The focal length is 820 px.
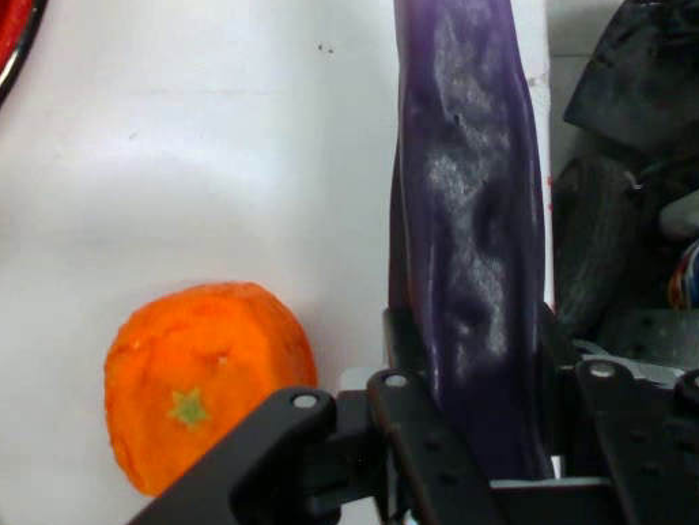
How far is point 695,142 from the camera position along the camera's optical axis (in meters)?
0.653

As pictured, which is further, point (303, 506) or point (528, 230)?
point (528, 230)

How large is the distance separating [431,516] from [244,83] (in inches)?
7.33

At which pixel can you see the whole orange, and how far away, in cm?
(208, 381), 20.3 cm

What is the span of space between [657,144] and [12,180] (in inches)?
21.67

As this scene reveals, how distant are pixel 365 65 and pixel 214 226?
2.76 inches

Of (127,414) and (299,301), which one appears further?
(299,301)

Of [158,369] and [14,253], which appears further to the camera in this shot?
[14,253]

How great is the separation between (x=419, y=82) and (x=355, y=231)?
83mm

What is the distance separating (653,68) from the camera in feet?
2.215

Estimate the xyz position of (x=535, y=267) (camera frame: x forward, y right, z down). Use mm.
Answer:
(178, 40, 1)

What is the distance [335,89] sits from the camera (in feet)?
0.857

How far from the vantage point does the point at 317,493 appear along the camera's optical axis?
144mm

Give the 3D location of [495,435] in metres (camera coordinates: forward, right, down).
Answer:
(0.172, 0.030, 0.036)

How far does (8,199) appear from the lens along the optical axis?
256mm

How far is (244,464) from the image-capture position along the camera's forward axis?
125 mm

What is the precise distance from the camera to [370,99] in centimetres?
26.1

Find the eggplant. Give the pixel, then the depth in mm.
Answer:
(465, 218), 176 mm

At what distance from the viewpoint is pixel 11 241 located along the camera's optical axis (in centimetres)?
25.5
